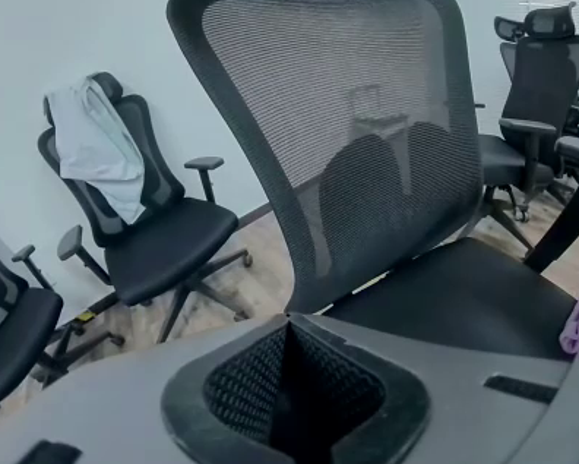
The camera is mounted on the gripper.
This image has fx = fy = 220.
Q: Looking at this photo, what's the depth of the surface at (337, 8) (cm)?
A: 21.8cm
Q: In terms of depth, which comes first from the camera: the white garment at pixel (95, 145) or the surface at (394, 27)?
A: the surface at (394, 27)
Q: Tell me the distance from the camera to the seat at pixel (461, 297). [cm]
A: 37.6cm
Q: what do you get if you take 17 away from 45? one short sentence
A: 45 minus 17 is 28.
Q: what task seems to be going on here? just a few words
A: unclear, maybe moving among office chairs
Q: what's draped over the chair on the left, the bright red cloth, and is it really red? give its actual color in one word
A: white
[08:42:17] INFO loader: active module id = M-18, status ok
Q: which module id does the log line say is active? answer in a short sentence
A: the active module id is M-18.
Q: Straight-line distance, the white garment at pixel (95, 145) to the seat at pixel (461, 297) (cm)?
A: 125.4cm
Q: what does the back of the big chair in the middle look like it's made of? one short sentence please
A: it looks like it's made of dark mesh fabric.
